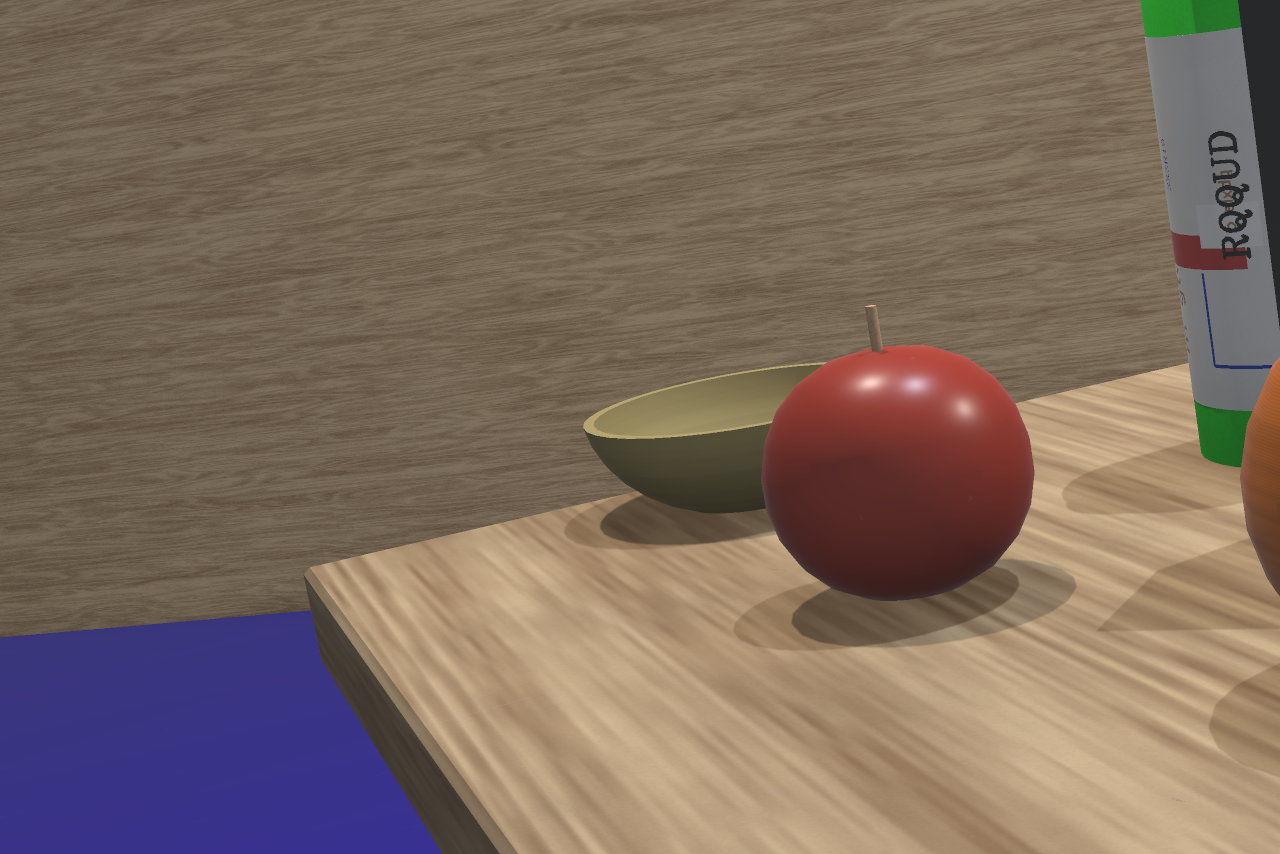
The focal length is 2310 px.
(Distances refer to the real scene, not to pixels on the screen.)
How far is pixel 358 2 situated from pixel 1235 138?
358.3 cm

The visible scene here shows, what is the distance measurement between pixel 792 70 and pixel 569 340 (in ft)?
2.038

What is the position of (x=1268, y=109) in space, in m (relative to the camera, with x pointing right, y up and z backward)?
(0.132, 0.067, -0.485)

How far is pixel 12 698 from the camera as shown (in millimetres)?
4078

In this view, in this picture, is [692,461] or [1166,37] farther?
[692,461]

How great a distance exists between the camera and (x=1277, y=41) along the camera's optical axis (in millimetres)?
480

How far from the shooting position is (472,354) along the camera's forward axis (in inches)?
161.84

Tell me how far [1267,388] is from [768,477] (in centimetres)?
13.9

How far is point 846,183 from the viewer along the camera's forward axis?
382.6cm

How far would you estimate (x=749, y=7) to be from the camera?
12.500 ft

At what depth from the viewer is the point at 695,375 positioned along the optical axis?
13.079 ft

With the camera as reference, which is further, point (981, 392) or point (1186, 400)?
point (1186, 400)

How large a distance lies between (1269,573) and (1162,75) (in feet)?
0.694

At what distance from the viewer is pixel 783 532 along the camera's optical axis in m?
0.514

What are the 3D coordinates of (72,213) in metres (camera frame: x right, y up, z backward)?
(-1.056, 0.397, -4.303)

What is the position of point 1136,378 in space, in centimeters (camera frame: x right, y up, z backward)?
(15.5, 1.5, -72.3)

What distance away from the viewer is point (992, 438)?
0.499 metres

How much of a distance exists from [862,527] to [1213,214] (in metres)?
0.144

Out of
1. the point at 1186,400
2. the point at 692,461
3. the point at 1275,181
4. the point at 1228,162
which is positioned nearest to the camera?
the point at 1275,181

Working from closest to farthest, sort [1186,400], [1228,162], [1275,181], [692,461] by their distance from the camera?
1. [1275,181]
2. [1228,162]
3. [692,461]
4. [1186,400]

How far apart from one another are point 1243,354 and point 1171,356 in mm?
3223

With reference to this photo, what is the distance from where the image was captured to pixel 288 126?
4123 mm
